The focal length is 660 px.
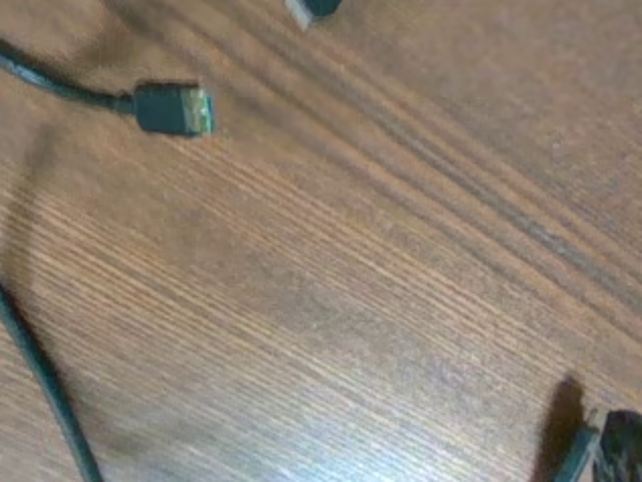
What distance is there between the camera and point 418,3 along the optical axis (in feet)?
0.798

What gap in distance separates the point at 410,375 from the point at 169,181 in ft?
0.377

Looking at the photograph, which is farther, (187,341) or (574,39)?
(574,39)

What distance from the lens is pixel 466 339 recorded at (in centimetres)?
25.8

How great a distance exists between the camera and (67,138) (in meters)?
0.213

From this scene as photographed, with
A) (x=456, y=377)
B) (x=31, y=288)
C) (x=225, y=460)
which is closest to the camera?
(x=31, y=288)

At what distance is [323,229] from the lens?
0.785 feet

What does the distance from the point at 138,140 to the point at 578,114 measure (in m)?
0.171

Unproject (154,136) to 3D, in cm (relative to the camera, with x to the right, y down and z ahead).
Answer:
(-5.7, -3.6, 22.1)

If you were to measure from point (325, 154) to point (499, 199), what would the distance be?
0.236 feet

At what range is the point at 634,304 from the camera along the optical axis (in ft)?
0.910

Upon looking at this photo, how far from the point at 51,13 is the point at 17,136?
4.3cm

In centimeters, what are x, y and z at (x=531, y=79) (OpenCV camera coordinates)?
(8.2, -6.3, 25.8)

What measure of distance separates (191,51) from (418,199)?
0.099m

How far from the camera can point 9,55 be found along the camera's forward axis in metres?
0.205

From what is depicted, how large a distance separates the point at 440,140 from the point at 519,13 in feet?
0.198

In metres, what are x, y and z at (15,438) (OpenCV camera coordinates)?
(-0.102, 0.065, 0.216)

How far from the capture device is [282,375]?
0.785 ft

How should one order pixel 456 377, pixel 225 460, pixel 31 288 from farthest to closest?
1. pixel 456 377
2. pixel 225 460
3. pixel 31 288

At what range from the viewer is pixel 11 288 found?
0.212 meters

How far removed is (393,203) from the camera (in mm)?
246

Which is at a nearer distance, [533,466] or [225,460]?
[225,460]

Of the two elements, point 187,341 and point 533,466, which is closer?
point 187,341
